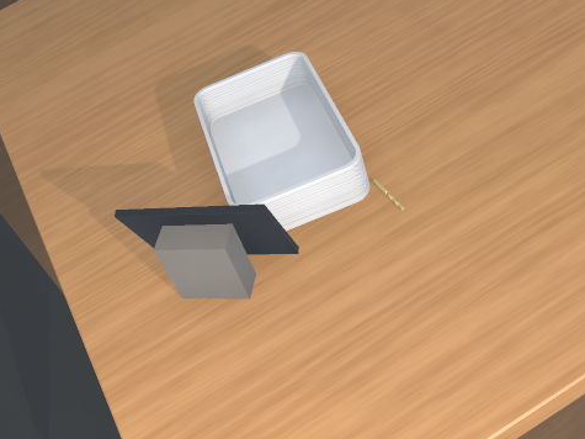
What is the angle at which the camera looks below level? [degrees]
46 deg
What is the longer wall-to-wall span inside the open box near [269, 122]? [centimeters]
22.5 cm
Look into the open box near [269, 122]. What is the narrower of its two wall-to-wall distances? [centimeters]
14.3 cm
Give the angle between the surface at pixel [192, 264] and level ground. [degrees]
90 deg
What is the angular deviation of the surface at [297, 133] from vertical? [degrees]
90 deg
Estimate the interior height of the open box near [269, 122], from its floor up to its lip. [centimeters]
5.0 cm
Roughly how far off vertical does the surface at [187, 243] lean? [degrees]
88 deg
